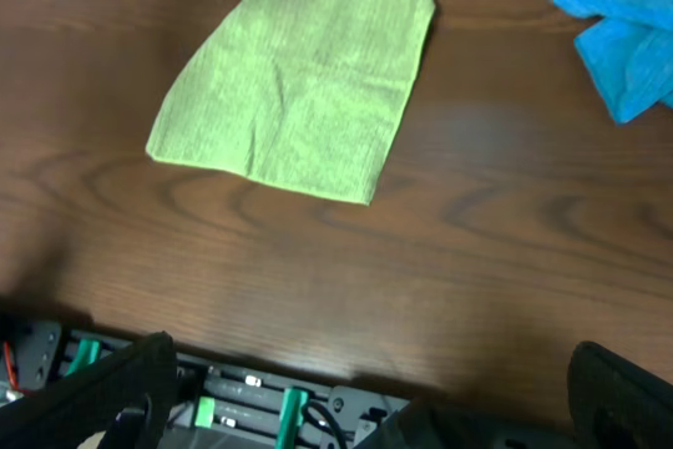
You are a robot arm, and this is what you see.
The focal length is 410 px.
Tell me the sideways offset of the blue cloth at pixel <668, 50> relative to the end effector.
0.270 metres to the right
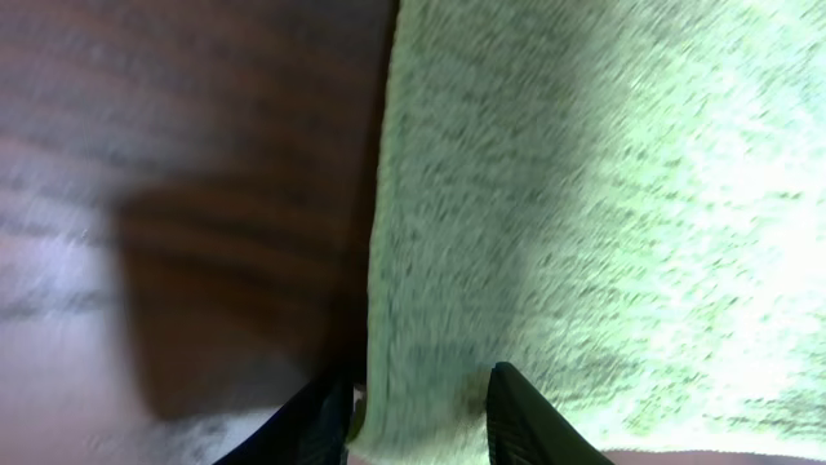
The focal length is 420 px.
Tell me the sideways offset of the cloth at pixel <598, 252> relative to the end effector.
0.047 metres to the right
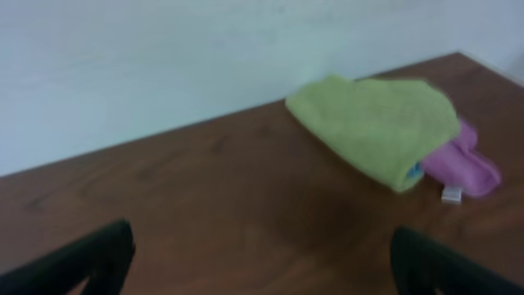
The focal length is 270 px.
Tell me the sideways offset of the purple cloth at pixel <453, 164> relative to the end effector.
0.246 metres to the right
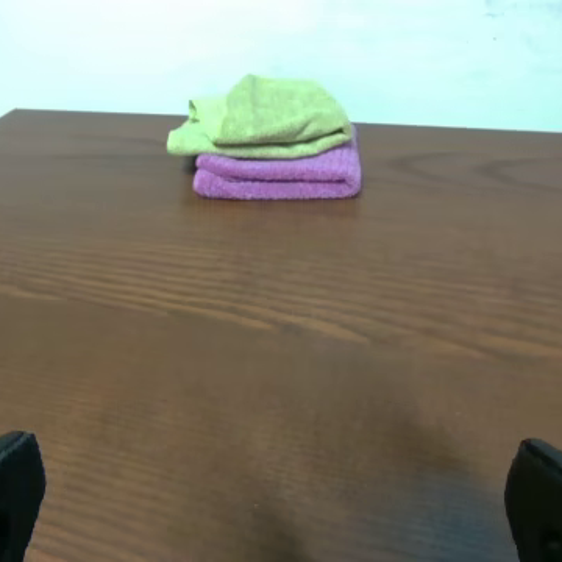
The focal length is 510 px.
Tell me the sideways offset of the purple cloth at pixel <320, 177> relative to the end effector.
0.044 metres to the right
